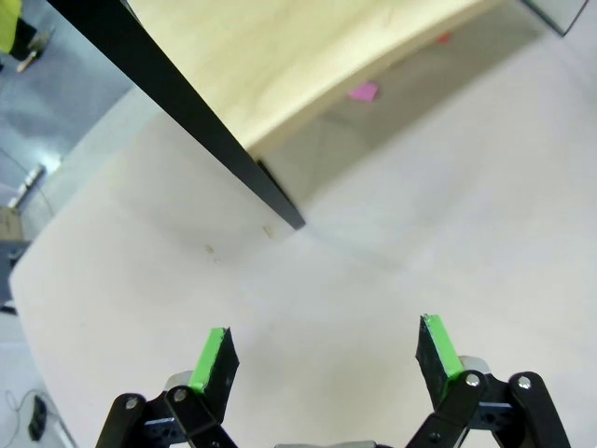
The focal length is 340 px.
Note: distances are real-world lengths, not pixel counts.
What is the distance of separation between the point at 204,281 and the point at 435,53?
0.325 m

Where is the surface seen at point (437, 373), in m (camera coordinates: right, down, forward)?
(0.046, 0.050, 0.103)

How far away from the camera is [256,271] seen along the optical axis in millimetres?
297

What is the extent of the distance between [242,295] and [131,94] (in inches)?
64.00

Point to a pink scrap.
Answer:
(364,91)

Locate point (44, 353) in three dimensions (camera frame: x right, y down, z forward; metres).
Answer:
(-0.334, 0.159, 0.325)

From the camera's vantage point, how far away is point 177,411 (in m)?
0.087

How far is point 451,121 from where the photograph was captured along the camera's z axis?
288mm

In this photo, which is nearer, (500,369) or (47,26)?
(500,369)

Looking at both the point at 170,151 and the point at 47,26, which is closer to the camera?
the point at 170,151

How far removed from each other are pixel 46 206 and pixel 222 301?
1801 millimetres

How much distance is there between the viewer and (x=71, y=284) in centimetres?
33.1

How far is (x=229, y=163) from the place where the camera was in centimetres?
13.6

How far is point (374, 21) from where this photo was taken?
136 millimetres

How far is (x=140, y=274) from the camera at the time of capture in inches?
12.45

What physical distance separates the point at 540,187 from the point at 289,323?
0.872 feet

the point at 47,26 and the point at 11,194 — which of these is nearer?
the point at 11,194

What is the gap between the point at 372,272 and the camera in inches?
11.03
